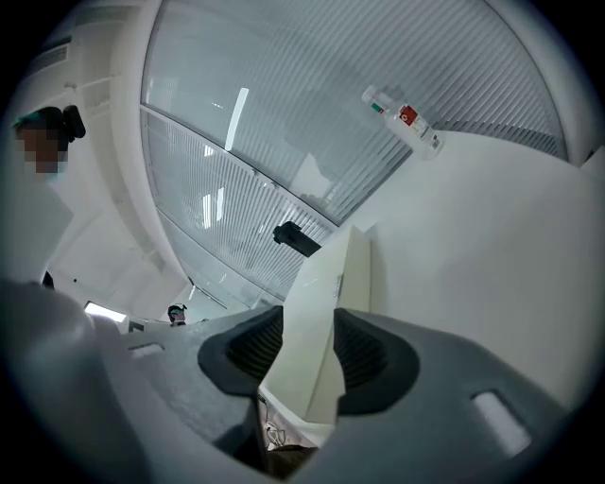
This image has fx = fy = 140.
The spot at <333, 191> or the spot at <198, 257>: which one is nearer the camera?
spot at <333, 191>
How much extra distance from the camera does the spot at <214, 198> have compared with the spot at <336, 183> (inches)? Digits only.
11.4
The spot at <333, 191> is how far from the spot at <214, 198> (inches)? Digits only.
28.7
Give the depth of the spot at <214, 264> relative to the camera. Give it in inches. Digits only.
59.9
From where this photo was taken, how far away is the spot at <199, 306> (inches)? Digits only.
132.9
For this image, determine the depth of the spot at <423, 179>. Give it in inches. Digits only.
9.4
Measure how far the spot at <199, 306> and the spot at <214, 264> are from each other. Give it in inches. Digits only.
125.4
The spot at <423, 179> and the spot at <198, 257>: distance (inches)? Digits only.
87.3
